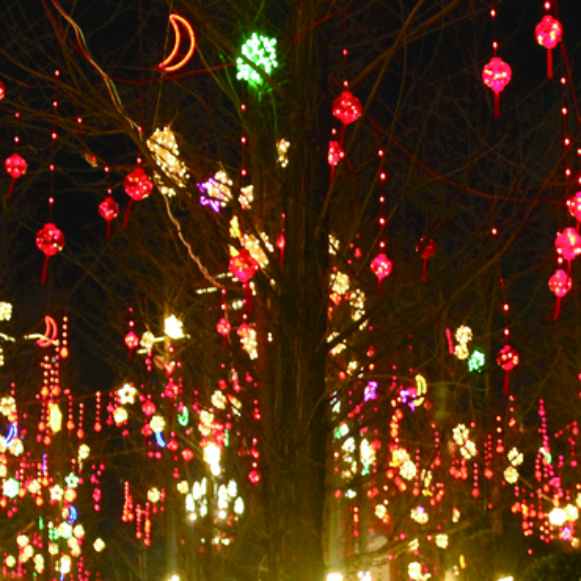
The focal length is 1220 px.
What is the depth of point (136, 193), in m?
6.95
